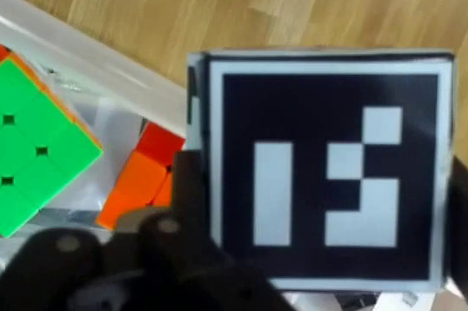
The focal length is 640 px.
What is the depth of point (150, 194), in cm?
28.4
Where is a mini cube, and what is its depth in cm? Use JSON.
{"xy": [4, 145], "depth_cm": 25.8}
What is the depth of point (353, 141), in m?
0.146
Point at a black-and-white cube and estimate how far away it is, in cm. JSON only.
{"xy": [325, 121], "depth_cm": 14.5}
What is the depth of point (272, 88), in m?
0.143
